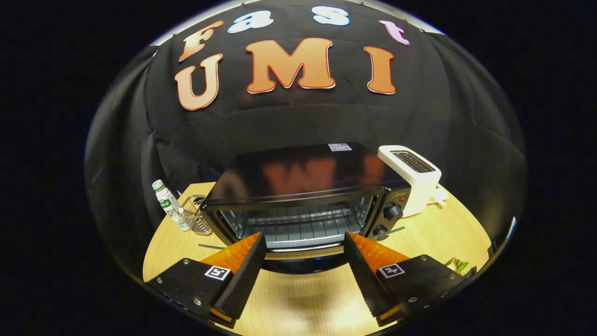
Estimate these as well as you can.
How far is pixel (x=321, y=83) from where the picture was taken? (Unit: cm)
roughly 49.7 centimeters

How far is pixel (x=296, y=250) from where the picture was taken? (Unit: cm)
roughly 26.5 centimeters

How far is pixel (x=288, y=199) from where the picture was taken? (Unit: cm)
roughly 18.4 centimeters

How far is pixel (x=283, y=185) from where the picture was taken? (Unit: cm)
roughly 21.3 centimeters

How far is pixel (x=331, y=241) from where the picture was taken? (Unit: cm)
roughly 27.8 centimeters

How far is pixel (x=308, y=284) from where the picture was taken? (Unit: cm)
roughly 21.9 centimeters

